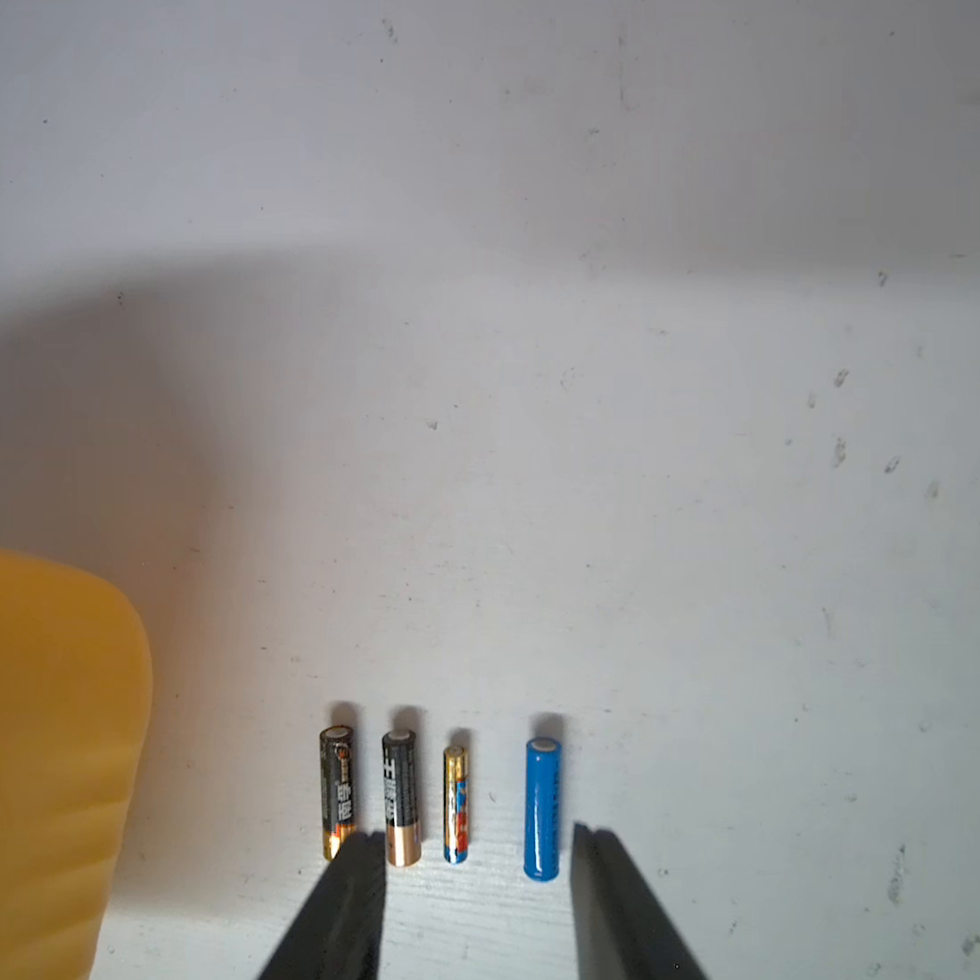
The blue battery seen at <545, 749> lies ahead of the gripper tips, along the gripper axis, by 4.1 inches.
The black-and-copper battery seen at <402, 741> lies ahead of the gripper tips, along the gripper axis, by 4.5 inches.
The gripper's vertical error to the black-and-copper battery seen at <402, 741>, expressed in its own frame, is 3.6 inches down.
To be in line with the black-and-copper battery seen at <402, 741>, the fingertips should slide 1.1 inches left.
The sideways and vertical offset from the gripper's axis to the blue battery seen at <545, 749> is 1.1 inches right and 3.4 inches down.
